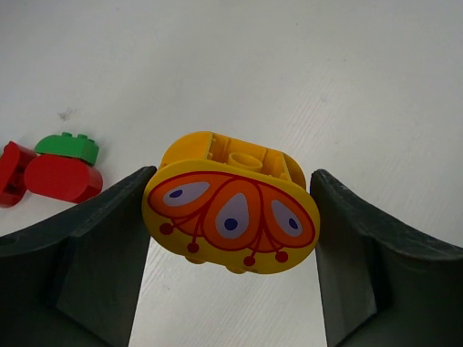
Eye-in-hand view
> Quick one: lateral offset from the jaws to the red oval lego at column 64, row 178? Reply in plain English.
16.0 cm to the left, approximately.
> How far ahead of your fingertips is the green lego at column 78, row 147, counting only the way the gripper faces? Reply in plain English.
Roughly 12.2 cm ahead of the tips.
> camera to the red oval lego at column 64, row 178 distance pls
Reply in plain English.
About 32.4 cm.
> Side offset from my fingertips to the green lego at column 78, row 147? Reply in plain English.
From here, 15.1 cm to the left.
